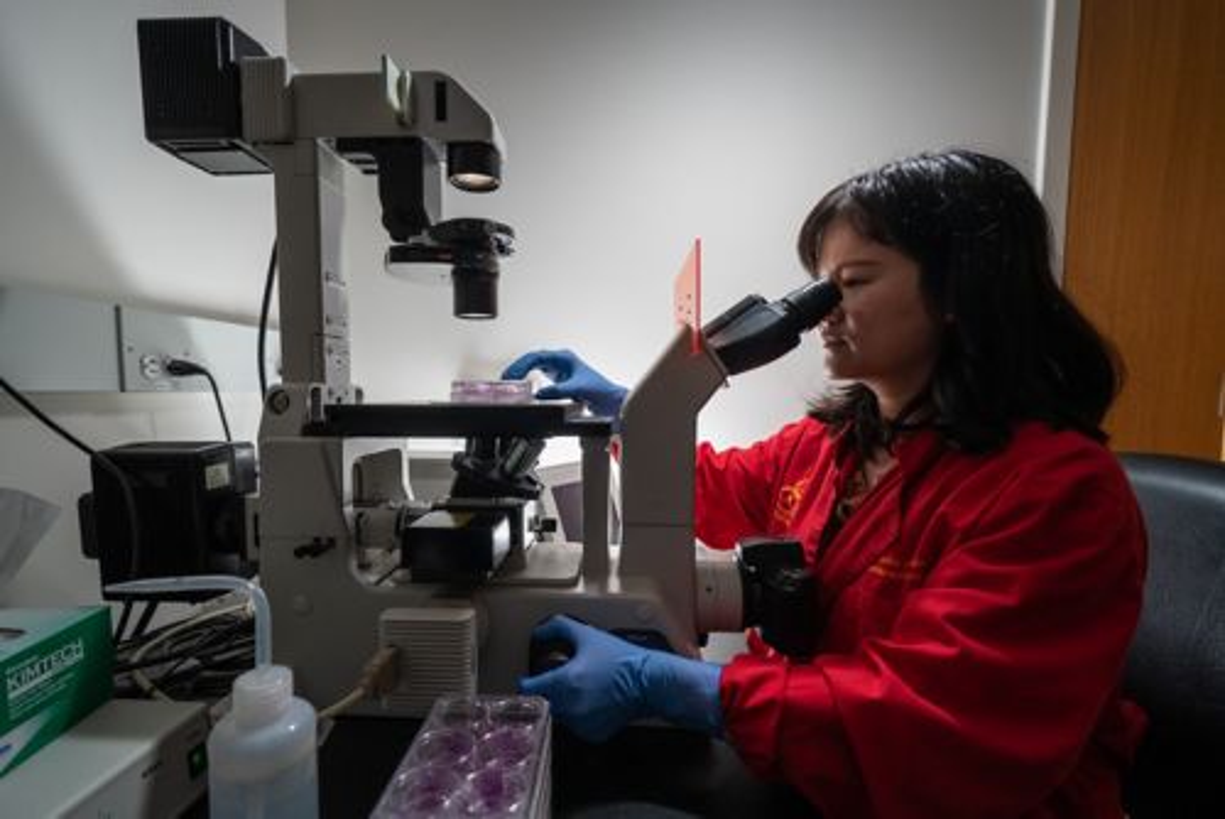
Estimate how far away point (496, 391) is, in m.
0.60
